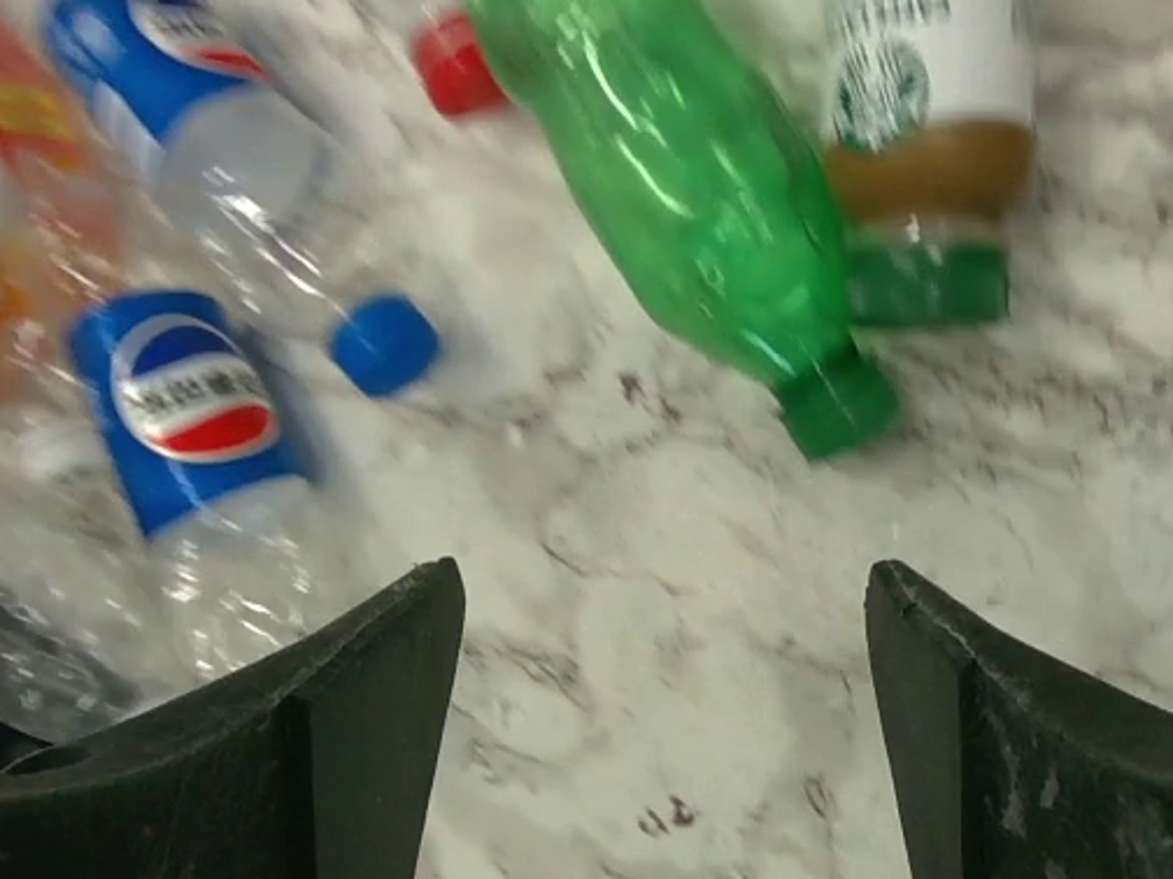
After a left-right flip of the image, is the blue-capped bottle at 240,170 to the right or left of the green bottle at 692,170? Right
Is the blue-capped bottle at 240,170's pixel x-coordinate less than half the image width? Yes
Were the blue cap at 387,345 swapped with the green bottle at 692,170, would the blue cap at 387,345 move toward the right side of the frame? Yes
